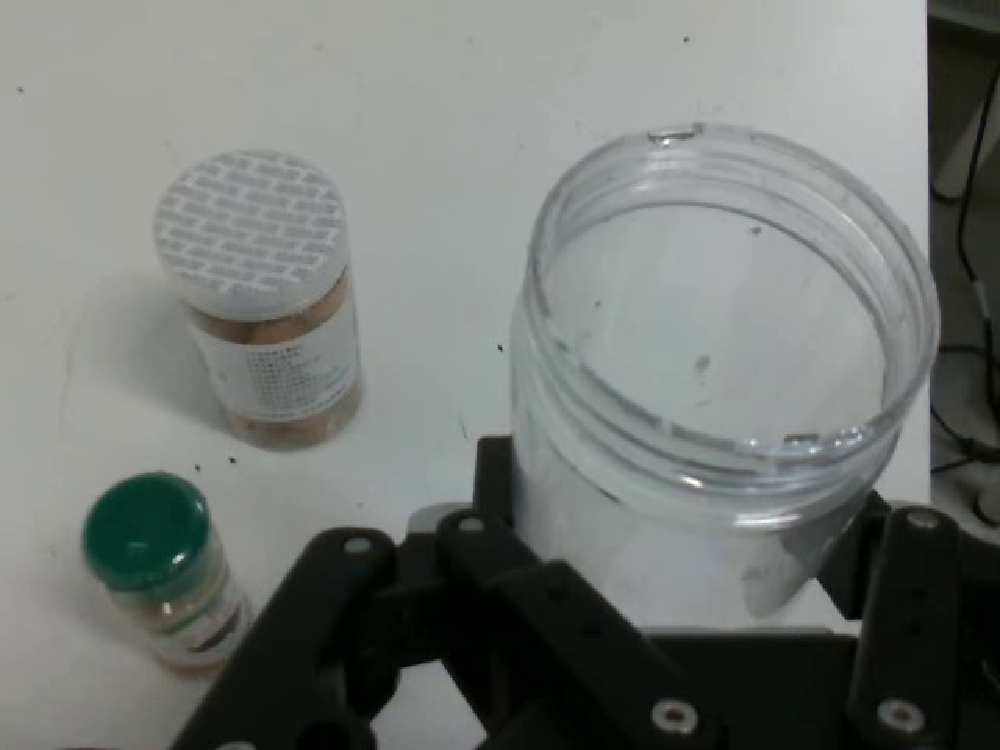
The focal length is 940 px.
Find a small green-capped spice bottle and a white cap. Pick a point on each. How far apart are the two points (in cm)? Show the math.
Small green-capped spice bottle: pixel (153, 553), depth ≈ 27.9 cm
White cap: pixel (247, 225), depth ≈ 32.3 cm
Gap across the image ≈ 10.5 cm
Depth gap = 32.3 - 27.9 = 4.4 cm
Straight-line distance = √(gap across the image² + depth gap²) = √(10.5² + 4.4²) = 11.4 cm
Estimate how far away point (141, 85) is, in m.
0.507
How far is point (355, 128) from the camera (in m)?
0.504
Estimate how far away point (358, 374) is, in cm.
40.4
